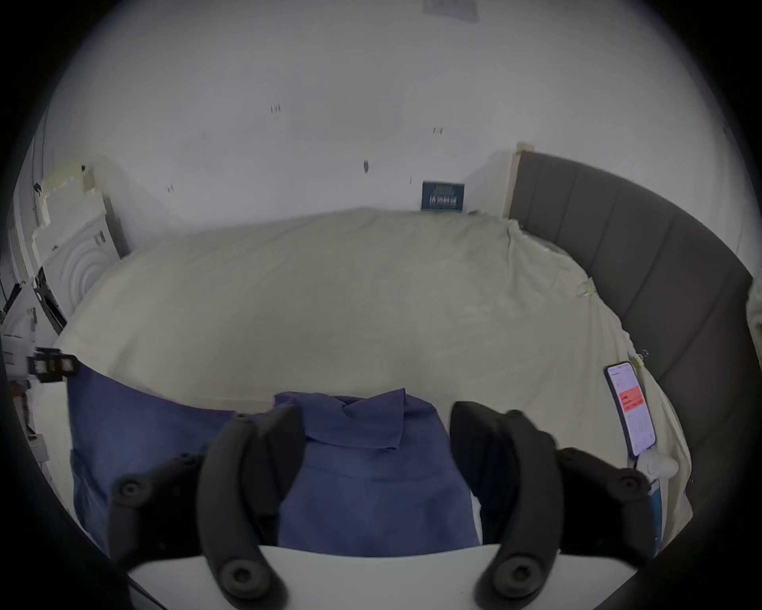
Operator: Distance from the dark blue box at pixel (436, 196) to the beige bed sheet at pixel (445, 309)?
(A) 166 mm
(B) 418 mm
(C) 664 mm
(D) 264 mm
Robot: C
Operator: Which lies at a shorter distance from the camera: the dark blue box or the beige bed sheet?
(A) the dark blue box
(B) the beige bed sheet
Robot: B
